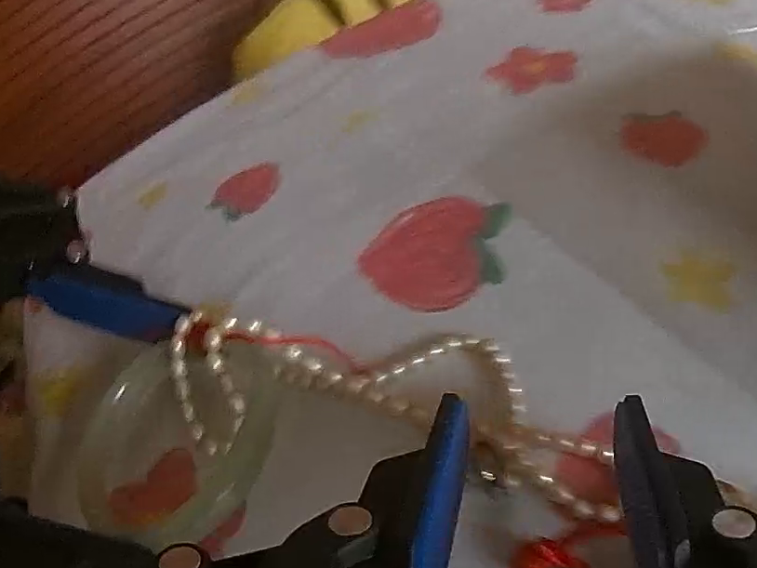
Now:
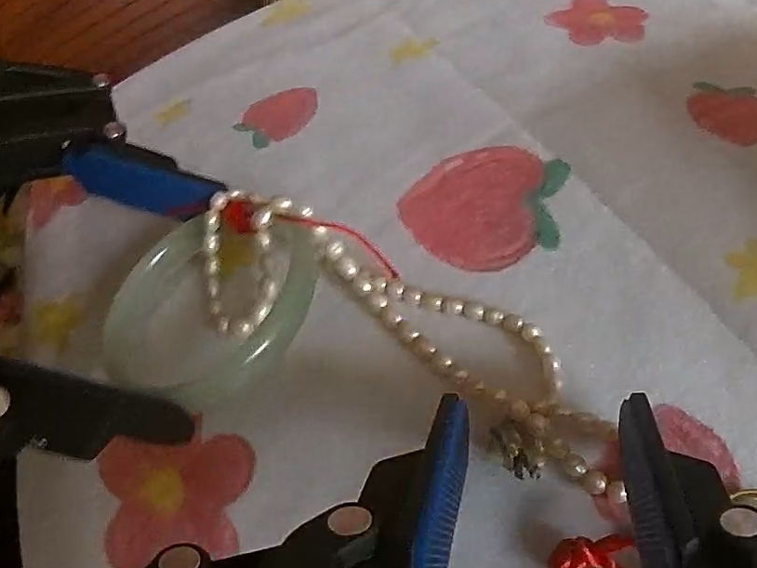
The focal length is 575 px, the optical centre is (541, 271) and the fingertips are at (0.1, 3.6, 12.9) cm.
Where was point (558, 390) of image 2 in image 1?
[517, 411]
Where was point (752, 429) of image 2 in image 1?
[702, 424]
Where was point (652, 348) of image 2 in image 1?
[598, 361]
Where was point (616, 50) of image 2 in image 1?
[550, 94]
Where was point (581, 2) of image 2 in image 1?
[517, 53]
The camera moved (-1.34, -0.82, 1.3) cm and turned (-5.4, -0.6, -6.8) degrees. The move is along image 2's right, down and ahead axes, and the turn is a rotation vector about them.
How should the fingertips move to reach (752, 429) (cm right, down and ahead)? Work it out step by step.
In image 1: (702, 424)
Lens distortion: too large to triangulate
Depth by eye ≈ 13.1 cm
Right of the camera ≈ 5.2 cm
Down from the camera ≈ 3.9 cm
Offset = (right, down, depth) − fingertips = (5.2, 3.9, 13.1) − (0.1, 3.6, 12.9) = (5.1, 0.3, 0.2) cm
Is that point where the fingertips would close? no
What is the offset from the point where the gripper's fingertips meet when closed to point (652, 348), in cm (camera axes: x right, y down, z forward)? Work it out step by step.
In image 1: (598, 361)
Lens distortion: small
With the camera's turn undone = (598, 361) rotated by (5.4, 0.6, 6.8) degrees = (596, 313)
Disparity in x = 596 − 652 = -56 px
Pixels from centre = 596 − 541 = 55 px
Depth = (focal length × move right − pixels from centre × move ahead) / disparity = (575 × (-1.34) − 55 × 1.3) / (-56) = (-770.5 − 71.5) / (-56) = -842 / (-56) = 15.0 cm
Right of the camera = (x − centre x) × depth / focal length = (652 − 541) × 15.0 / 575 = 2.9 cm
Down from the camera = (y − centre y) × depth / focal length = (348 − 271) × 15.0 / 575 = 2.0 cm
Offset = (right, down, depth) − fingertips = (2.9, 2.0, 15.0) − (0.1, 3.6, 12.9) = (2.8, -1.6, 2.1) cm
Is that point where the fingertips would close? no
